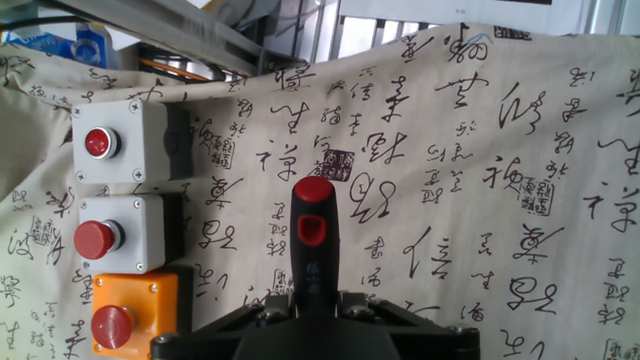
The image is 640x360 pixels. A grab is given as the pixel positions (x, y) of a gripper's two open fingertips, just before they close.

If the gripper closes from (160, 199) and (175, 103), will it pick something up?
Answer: No

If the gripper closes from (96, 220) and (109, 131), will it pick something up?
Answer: No

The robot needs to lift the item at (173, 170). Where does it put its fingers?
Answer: [[119, 96], [120, 190]]

